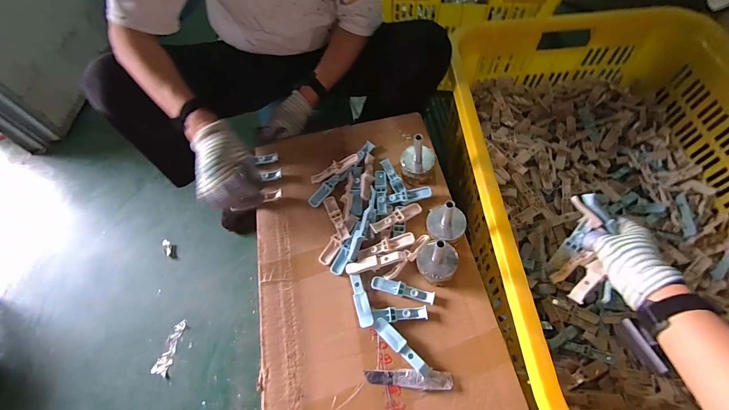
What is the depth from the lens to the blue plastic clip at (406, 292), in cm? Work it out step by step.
Edge pixels: (371, 281), (434, 298)
Actual span across the line of sight ≈ 10.2 cm
Span in pixels = √((434 - 371)² + (298 - 281)²) = 65 px
Focal length ≈ 330 px
Distance = focal length · actual span / span in pixels = 330 · 10.2 / 65 = 51.8 cm
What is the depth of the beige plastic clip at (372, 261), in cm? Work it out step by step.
Edge pixels: (345, 268), (406, 257)
Actual span across the line of sight ≈ 9.9 cm
Span in pixels = √((406 - 345)² + (268 - 257)²) = 62 px
Distance = focal length · actual span / span in pixels = 330 · 9.9 / 62 = 52.7 cm
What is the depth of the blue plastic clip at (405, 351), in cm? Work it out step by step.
Edge pixels: (374, 320), (428, 375)
Actual span across the line of sight ≈ 10.9 cm
Span in pixels = √((428 - 374)² + (375 - 320)²) = 77 px
Distance = focal length · actual span / span in pixels = 330 · 10.9 / 77 = 46.7 cm
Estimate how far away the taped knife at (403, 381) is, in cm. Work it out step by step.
Edge pixels: (365, 377), (453, 381)
Actual span across the line of sight ≈ 12.2 cm
Span in pixels = √((453 - 365)² + (381 - 377)²) = 88 px
Distance = focal length · actual span / span in pixels = 330 · 12.2 / 88 = 45.7 cm
